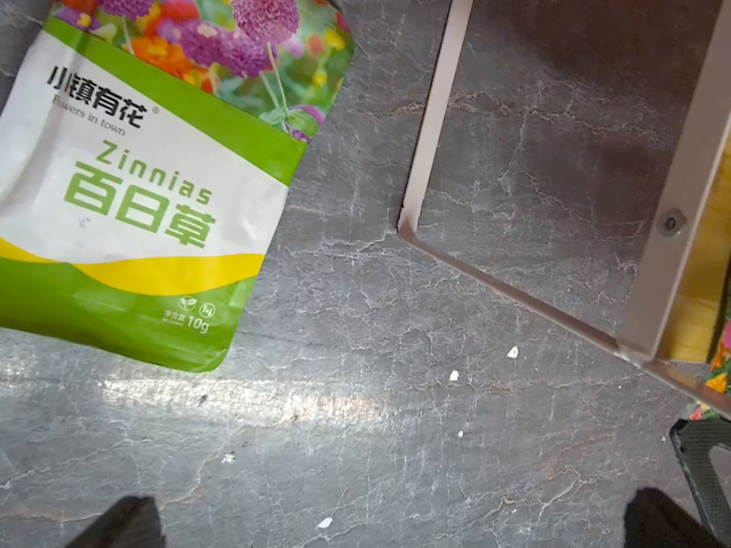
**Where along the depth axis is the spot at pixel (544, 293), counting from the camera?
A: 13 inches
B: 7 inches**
A

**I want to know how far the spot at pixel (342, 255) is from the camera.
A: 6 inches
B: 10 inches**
B

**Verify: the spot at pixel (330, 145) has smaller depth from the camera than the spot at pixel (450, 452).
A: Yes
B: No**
A

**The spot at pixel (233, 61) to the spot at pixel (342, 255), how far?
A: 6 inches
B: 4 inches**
B

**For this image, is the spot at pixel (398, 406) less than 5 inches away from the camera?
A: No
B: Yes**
A

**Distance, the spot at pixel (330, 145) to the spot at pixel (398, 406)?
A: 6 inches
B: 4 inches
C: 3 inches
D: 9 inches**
A

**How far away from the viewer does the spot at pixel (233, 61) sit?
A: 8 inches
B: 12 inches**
A

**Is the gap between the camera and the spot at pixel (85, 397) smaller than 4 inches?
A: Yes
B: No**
B

